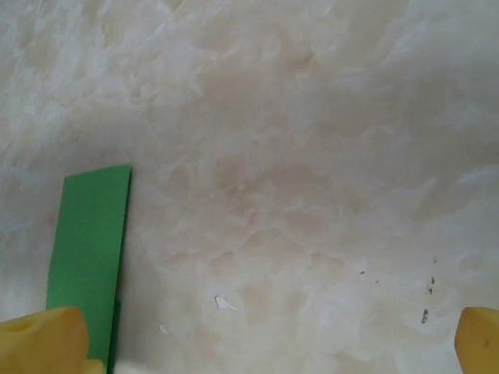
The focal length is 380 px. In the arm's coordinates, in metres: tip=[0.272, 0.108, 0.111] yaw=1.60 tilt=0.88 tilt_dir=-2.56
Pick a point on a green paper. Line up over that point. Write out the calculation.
Green paper: at (90, 235)
Going straight down, the gripper lands at: (387, 306)
Gap right in the picture ≈ -0.234 m
Gap up in the picture ≈ 0.051 m
Picture right, in the arm's axes = (cos(yaw), sin(yaw)) = (cos(1.60), sin(1.60)) = (-0.029, 1.000)
Picture up, in the arm's axes = (-sin(yaw), cos(yaw)) = (-1.000, -0.029)
Move = gap right * picture right + gap up * picture up = -0.234 * (-0.029, 1.000) + 0.051 * (-1.000, -0.029) = (-0.044, -0.235) m
Goal = tip + move = (0.272, 0.108) + (-0.044, -0.235) = (0.228, -0.127) m
Distance to move = sqrt((-0.044)^2 + (-0.235)^2) = 0.239 m
Lined up to begin with (within 0.02 m)? 0.239 >= 0.02, so no
